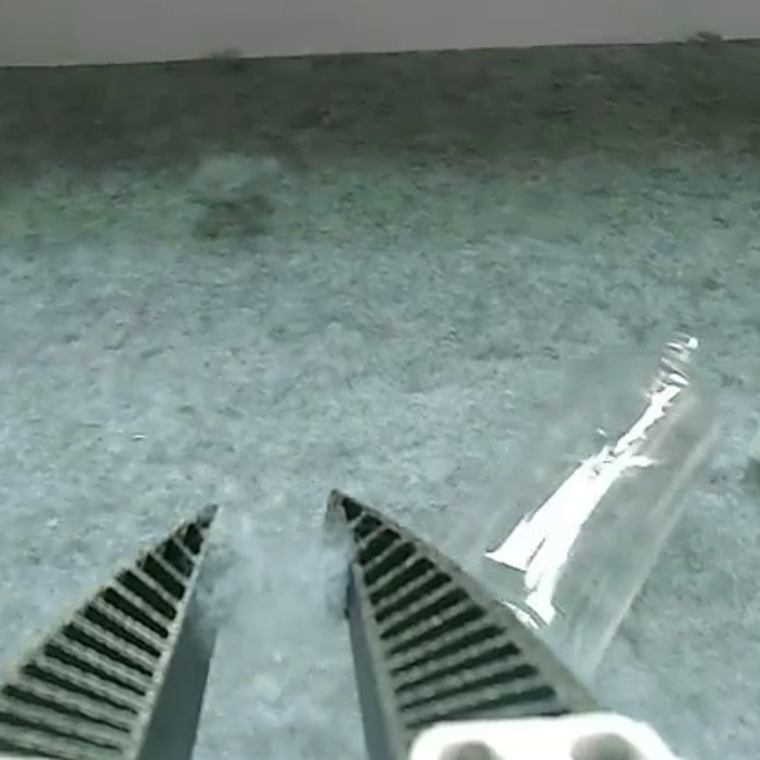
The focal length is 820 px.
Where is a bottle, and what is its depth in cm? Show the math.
Position in the image: (564, 542)
Edges: (533, 430), (669, 531)
Apparent size = √((669 - 533)² + (531 - 430)²) = 169 px
Actual size ≈ 4.6 cm
Distance = focal length · actual size / apparent size = 820 · 4.6 / 169 = 22.3 cm
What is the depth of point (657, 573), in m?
0.218
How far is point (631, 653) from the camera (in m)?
0.204
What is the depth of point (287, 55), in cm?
42.5
